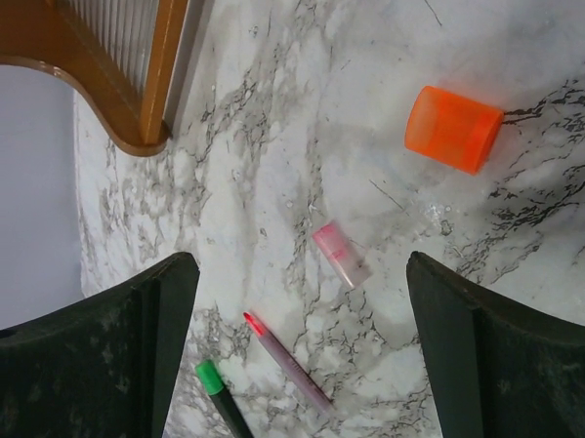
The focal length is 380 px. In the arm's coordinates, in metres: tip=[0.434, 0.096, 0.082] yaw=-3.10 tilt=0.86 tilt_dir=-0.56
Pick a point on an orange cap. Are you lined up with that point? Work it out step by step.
Orange cap: at (452, 128)
Going straight down, the gripper lands at: (394, 212)
Offset right in the image ≈ 0.030 m
Offset up in the image ≈ 0.049 m
Image right, in the arm's axes = (cos(yaw), sin(yaw)) = (cos(-3.10), sin(-3.10)) = (-0.999, -0.042)
Image up, in the arm's axes = (-sin(yaw), cos(yaw)) = (0.042, -0.999)
Move = offset right * image right + offset up * image up = 0.030 * (-0.999, -0.042) + 0.049 * (0.042, -0.999) = (-0.028, -0.050) m
Target = tip + move = (0.434, 0.096) + (-0.028, -0.050) = (0.406, 0.046) m
Distance to move = sqrt((-0.028)^2 + (-0.050)^2) = 0.057 m
Lined up (within 0.02 m)? 0.057 >= 0.02, so no
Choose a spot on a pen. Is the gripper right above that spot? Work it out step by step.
Pen: at (268, 339)
Going straight down, the gripper lands at: (394, 212)
Offset right in the image ≈ -0.104 m
Offset up in the image ≈ -0.142 m
Image right, in the arm's axes = (cos(yaw), sin(yaw)) = (cos(-3.10), sin(-3.10)) = (-0.999, -0.042)
Image up, in the arm's axes = (-sin(yaw), cos(yaw)) = (0.042, -0.999)
Move = offset right * image right + offset up * image up = -0.104 * (-0.999, -0.042) + (-0.142) * (0.042, -0.999) = (0.098, 0.146) m
Target = tip + move = (0.434, 0.096) + (0.098, 0.146) = (0.532, 0.242) m
Distance to move = sqrt(0.098^2 + 0.146^2) = 0.176 m
Lined up (within 0.02 m)? 0.176 >= 0.02, so no
